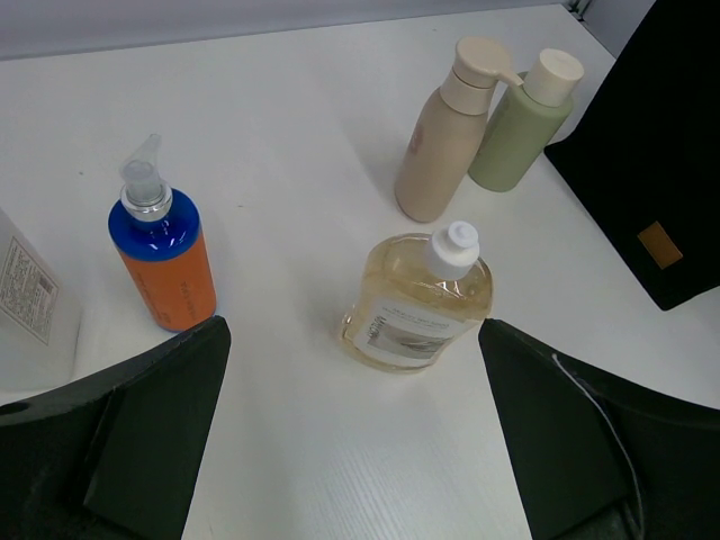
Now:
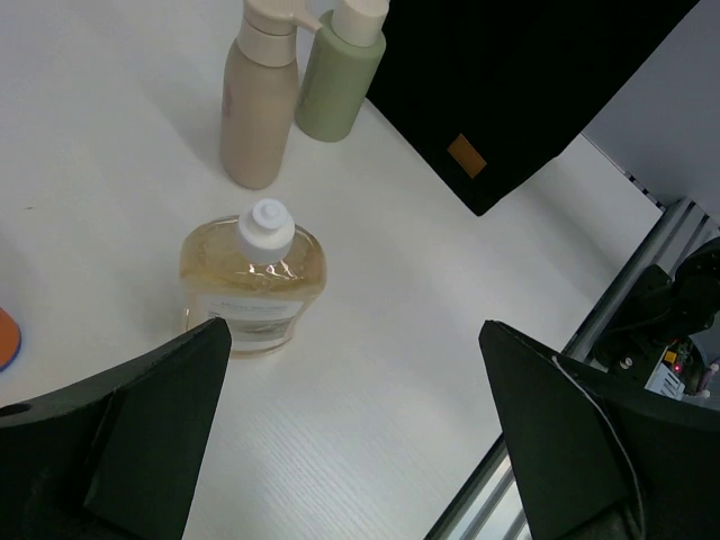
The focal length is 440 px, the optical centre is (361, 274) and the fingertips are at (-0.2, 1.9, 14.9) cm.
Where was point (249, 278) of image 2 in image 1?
[424, 290]
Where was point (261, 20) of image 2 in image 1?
[467, 73]
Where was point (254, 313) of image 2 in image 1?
[418, 325]
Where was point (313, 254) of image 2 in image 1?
[483, 283]
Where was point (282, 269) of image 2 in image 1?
[455, 289]
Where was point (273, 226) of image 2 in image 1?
[465, 245]
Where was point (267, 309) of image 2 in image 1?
[430, 324]
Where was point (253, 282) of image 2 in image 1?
[427, 295]
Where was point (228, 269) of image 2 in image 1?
[409, 278]
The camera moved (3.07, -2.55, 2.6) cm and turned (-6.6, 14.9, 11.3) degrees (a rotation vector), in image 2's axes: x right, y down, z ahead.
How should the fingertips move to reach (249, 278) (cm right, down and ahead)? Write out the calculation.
Same point in image 1: (424, 290)
Lens distortion: small
Corrected for the turn = (424, 290) rotated by (6.6, -14.9, -11.3) degrees = (306, 238)
Disparity in x = 306 − 249 = 57 px
Pixels from centre = 306 − 361 = -55 px
Depth = (focal length × move right − pixels from centre × move ahead) / disparity = (440 × 3.07 − (-55) × 2.6) / 57 = (1350.8 − (-143)) / 57 = 1493.8 / 57 = 26.2 cm
Right of the camera = (x − centre x) × depth / focal length = (249 − 361) × 26.2 / 440 = -6.7 cm
Down from the camera = (y − centre y) × depth / focal length = (278 − 274) × 26.2 / 440 = 0.2 cm
Offset = (right, down, depth) − fingertips = (-6.7, 0.2, 26.2) − (-0.2, 1.9, 14.9) = (-6.5, -1.7, 11.3) cm
If I closed now, would that point be between the fingertips? no
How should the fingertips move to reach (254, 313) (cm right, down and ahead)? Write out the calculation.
Same point in image 1: (418, 325)
Lens distortion: small
Corrected for the turn = (418, 325) rotated by (6.6, -14.9, -11.3) degrees = (307, 273)
Disparity in x = 307 − 254 = 53 px
Pixels from centre = 307 − 361 = -54 px
Depth = (focal length × move right − pixels from centre × move ahead) / disparity = (440 × 3.07 − (-54) × 2.6) / 53 = (1350.8 − (-140.4)) / 53 = 1491.2 / 53 = 28.1 cm
Right of the camera = (x − centre x) × depth / focal length = (254 − 361) × 28.1 / 440 = -6.8 cm
Down from the camera = (y − centre y) × depth / focal length = (313 − 274) × 28.1 / 440 = 2.5 cm
Offset = (right, down, depth) − fingertips = (-6.8, 2.5, 28.1) − (-0.2, 1.9, 14.9) = (-6.6, 0.6, 13.2) cm
If I closed now, would that point be between the fingertips? no
